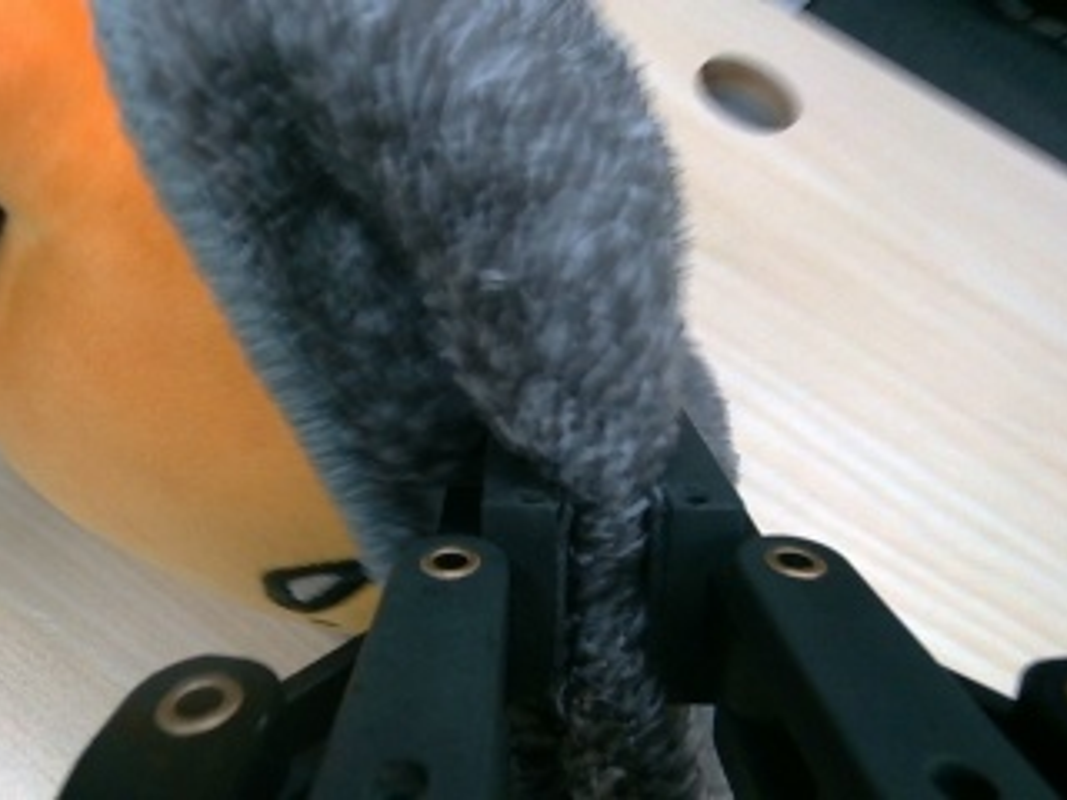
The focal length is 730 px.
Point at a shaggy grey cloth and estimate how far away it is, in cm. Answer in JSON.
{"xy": [405, 151], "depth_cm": 7.2}
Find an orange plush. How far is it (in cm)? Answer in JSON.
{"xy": [85, 358], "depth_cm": 11.6}
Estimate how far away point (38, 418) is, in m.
0.124
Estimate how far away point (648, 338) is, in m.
0.078
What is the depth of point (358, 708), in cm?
5.1
